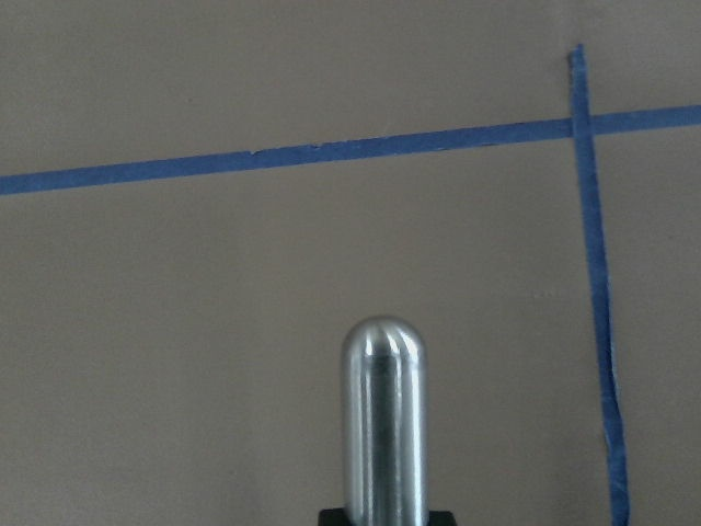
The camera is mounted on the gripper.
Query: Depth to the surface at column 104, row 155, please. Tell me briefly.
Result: The estimated depth of the surface at column 104, row 155 from the camera is 0.267 metres.
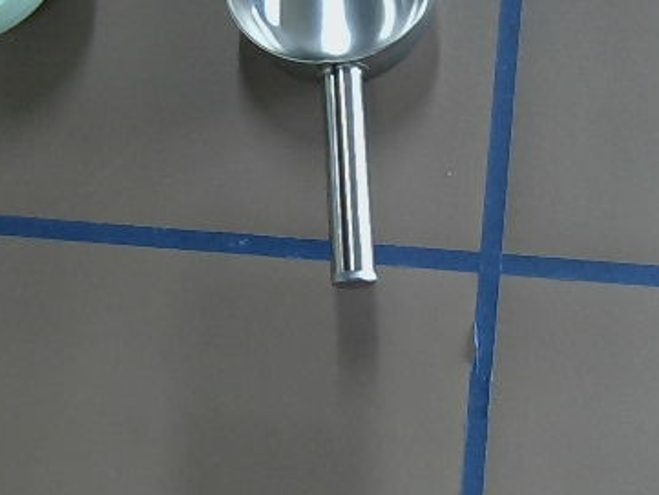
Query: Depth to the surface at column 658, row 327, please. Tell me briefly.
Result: The estimated depth of the surface at column 658, row 327 from the camera is 0.378 metres.
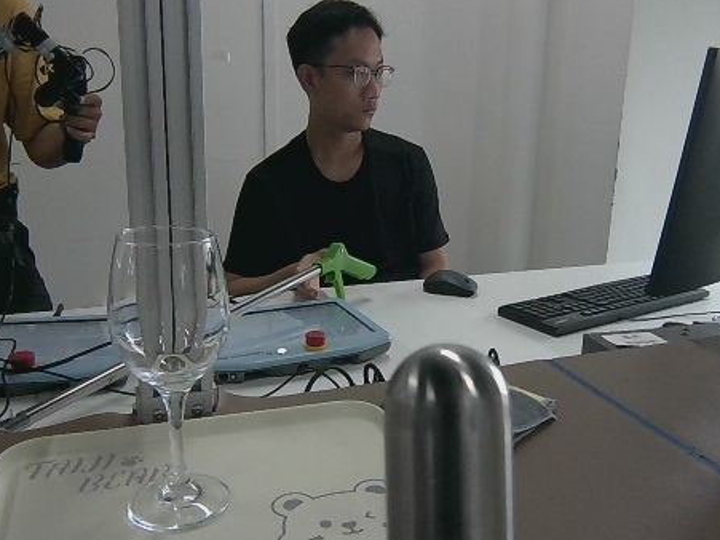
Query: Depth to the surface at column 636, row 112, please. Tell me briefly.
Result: The estimated depth of the surface at column 636, row 112 from the camera is 2.254 metres.
